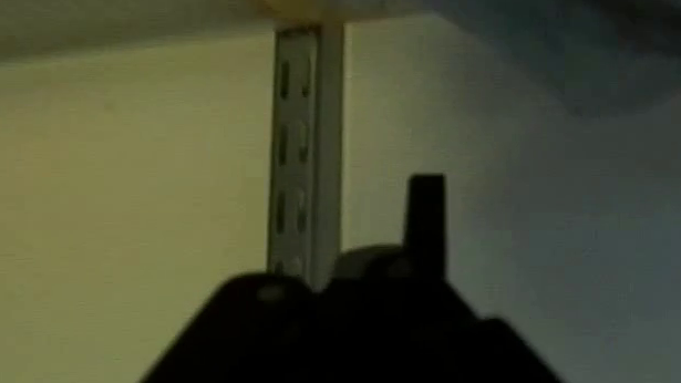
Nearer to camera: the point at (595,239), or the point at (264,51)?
the point at (595,239)
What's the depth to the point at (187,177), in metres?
0.409 m
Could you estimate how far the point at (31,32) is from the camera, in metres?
0.407 m
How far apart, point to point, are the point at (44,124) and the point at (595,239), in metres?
0.290 m
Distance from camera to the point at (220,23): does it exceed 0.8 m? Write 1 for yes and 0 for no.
0
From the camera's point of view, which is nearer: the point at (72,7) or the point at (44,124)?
the point at (72,7)
